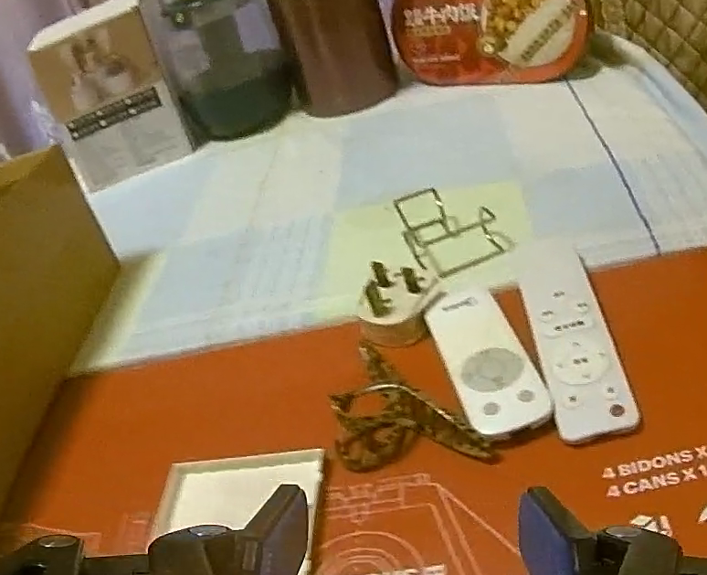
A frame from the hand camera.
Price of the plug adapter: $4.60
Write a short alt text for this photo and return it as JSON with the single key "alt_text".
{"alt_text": "Two white remotes, a plug adapter, a wire stand and a patterned strap on a table with a red-orange printed surface and a pale checked cloth"}
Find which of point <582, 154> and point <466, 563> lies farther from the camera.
point <582, 154>
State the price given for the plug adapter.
The plug adapter's price is given as $4.60.
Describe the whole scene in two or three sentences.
The front of the table is covered by a red-orange surface with white printing, and a pale blue, white and yellow-green checked cloth lies behind it. Two white remotes, a plug adapter with its prongs facing up, a wire stand and a patterned strap sit near the middle. Boxes and containers stand along the back, and dark gripper fingers show at the bottom edge.
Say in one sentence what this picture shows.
A robot's wrist or hand-held gripper camera looks over a table where two white remote controls, a plug adapter, a bent wire stand and a patterned strap lie among boxes and containers.
